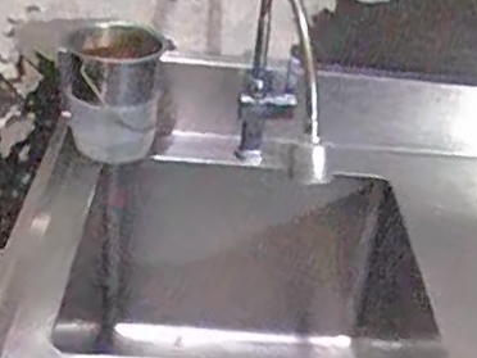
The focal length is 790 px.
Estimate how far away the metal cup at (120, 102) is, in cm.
111.7
